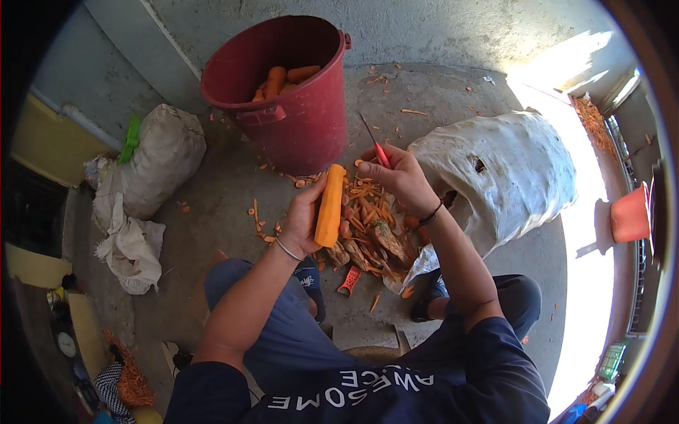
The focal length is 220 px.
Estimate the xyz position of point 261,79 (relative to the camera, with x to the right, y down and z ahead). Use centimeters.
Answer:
(-31.2, -57.2, 74.2)

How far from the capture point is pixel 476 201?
54.4 centimetres

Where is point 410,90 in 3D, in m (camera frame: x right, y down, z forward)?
(0.386, -0.655, 0.953)

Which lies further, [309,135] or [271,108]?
[309,135]

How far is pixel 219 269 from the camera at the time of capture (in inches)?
14.51

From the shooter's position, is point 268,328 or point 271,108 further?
point 271,108

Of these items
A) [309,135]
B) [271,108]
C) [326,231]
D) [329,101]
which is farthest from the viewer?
[309,135]

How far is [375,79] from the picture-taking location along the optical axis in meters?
0.977

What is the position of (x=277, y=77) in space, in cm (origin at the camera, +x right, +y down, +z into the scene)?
(-21.9, -51.1, 66.6)

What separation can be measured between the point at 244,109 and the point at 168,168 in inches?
24.23

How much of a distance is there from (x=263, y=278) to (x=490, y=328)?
36.0 centimetres

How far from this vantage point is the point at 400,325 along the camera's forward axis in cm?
73.7

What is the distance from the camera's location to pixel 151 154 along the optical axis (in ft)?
2.060

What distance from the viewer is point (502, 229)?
0.535 meters

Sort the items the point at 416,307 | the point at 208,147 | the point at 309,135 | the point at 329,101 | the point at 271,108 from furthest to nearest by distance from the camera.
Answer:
the point at 208,147 > the point at 416,307 > the point at 309,135 > the point at 329,101 > the point at 271,108

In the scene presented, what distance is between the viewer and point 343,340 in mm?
745

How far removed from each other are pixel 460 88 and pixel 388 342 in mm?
1331

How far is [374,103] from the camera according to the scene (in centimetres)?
95.0

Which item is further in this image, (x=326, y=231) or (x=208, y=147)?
(x=208, y=147)

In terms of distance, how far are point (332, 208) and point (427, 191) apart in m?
0.147

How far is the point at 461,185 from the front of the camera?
56.1cm

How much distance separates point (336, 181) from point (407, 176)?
11.2 centimetres

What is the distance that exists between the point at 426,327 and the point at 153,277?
1199 millimetres
